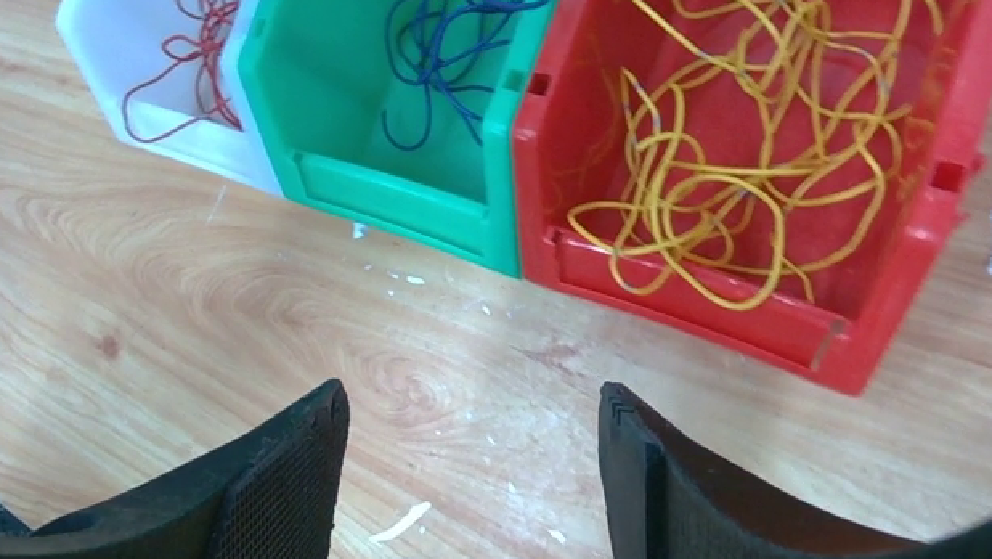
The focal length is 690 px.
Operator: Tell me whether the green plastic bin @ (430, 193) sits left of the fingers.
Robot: yes
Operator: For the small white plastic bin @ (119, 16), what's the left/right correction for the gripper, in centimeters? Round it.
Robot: left 18 centimeters
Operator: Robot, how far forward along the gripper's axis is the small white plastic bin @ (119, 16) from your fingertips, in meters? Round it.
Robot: approx. 0.24 meters
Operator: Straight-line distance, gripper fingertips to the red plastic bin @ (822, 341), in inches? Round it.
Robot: approx. 5 inches
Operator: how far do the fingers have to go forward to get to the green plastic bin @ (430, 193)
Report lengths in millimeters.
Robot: approx. 121 millimeters
